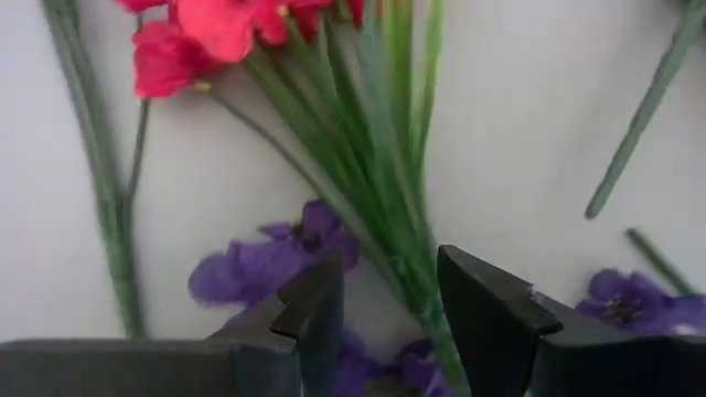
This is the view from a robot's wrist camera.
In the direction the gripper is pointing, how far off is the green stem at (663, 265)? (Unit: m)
0.045 meters

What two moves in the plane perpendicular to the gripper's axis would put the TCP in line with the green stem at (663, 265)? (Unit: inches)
Right 5.1 inches, down 1.0 inches

